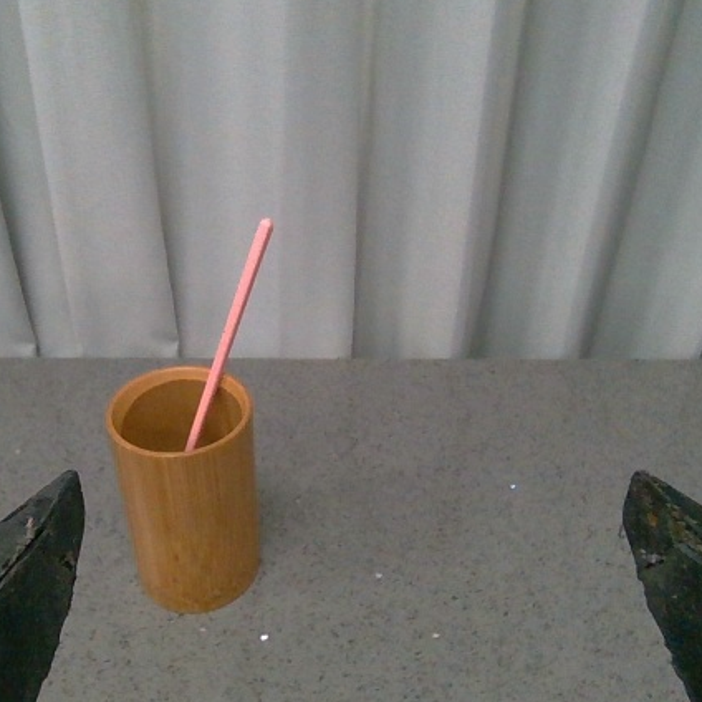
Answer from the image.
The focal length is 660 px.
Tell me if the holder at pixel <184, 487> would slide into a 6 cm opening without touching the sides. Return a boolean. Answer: False
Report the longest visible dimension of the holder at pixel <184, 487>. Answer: 14.8 cm.
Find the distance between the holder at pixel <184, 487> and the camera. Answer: 34.6 cm.
